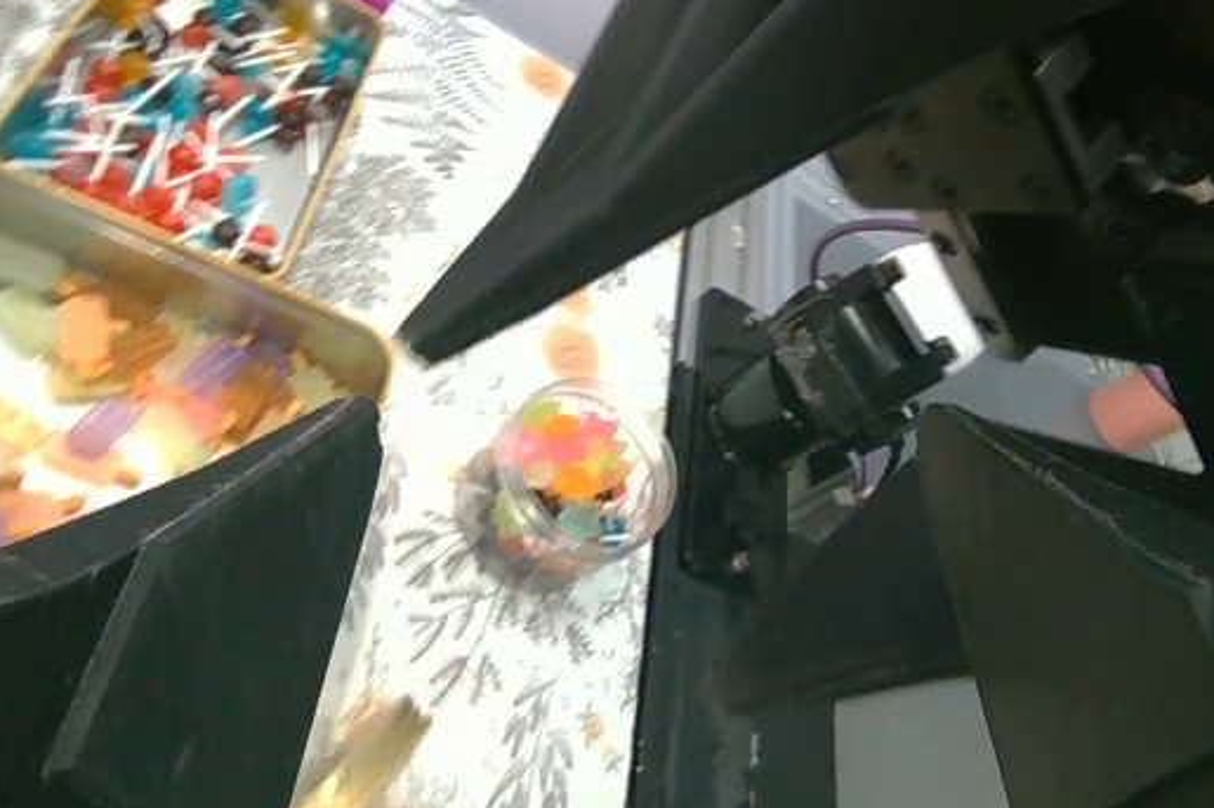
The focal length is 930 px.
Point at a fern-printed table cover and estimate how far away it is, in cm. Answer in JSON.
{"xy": [524, 679], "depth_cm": 40.0}
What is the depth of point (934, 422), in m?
0.145
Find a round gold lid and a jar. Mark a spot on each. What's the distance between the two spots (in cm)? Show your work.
Round gold lid: at (378, 747), depth ≈ 35.1 cm
Jar: at (566, 495), depth ≈ 40.8 cm
Offset across the image ≈ 10.9 cm
Depth offset = 40.8 - 35.1 = 5.7 cm
Distance = sqrt(offset across the image^2 + depth offset^2) = sqrt(10.9^2 + 5.7^2) = 12.3 cm
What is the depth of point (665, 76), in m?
0.121
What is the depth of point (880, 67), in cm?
9.8
